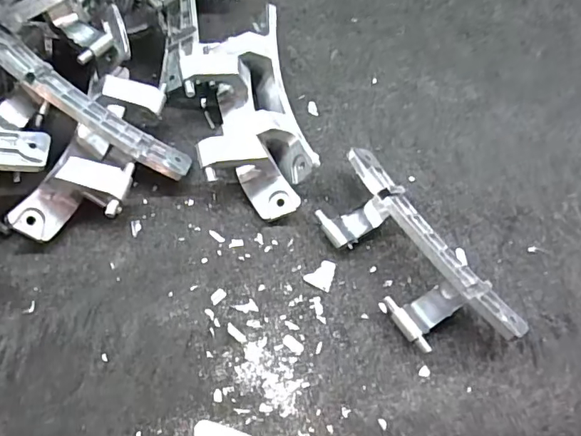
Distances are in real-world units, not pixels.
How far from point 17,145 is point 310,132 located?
20.7 cm

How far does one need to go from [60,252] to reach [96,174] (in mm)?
58

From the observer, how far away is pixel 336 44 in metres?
0.443

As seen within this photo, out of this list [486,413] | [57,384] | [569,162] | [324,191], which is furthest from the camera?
[569,162]

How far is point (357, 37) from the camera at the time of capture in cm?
45.1

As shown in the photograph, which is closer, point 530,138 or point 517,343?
point 517,343

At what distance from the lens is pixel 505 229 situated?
0.375 meters

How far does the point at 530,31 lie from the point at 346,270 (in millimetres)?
309

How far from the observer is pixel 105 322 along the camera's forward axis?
0.982 feet

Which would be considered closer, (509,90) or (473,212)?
(473,212)

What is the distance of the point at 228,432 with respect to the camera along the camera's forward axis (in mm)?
184

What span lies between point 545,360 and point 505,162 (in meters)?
0.152

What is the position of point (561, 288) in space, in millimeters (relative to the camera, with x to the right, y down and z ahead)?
(181, 47, 358)

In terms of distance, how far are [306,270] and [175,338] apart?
3.77 inches

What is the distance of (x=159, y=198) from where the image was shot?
0.348 metres

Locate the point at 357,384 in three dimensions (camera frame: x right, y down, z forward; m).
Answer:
(0.039, 0.099, 0.305)

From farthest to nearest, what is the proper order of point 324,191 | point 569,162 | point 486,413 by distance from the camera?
point 569,162 > point 324,191 > point 486,413

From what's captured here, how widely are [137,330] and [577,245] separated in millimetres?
305

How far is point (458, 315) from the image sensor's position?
1.104 feet

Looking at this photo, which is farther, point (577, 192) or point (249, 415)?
point (577, 192)

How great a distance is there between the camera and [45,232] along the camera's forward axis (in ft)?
1.020

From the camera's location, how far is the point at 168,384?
28.8cm

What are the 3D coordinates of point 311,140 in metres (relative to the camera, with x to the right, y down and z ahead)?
(0.016, -0.060, 0.392)
